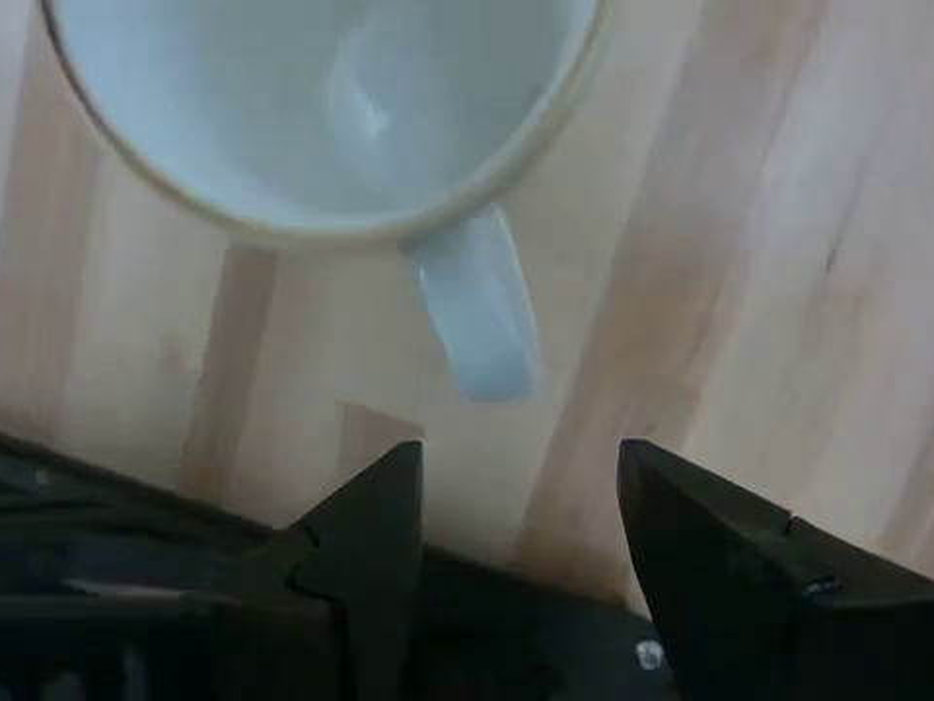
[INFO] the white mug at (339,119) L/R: left
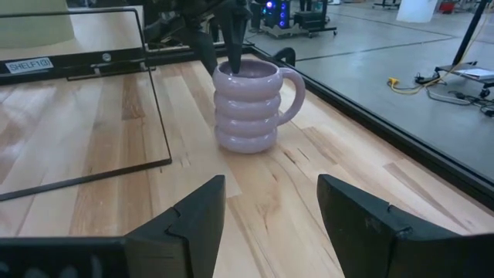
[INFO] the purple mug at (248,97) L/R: left
